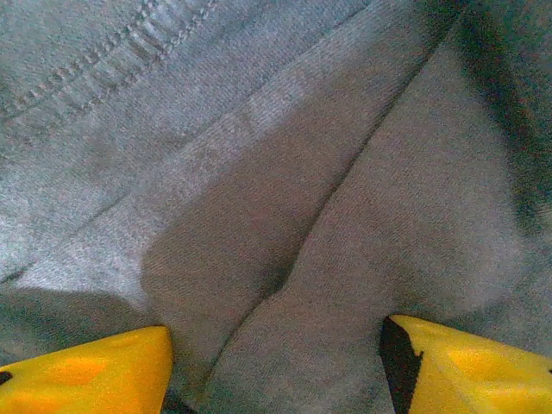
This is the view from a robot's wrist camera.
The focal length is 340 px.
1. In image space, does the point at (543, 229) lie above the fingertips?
Yes.
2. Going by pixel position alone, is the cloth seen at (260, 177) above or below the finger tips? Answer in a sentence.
In the photo, the cloth seen at (260, 177) is above the finger tips.
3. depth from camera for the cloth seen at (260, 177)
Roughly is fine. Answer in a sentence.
Seen from the camera, the cloth lies at a depth of 7 cm.
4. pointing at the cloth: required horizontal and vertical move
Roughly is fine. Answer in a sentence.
The lateral and vertical move bringing the gripper in line with the cloth is 0 cm to the left and 5 cm up.
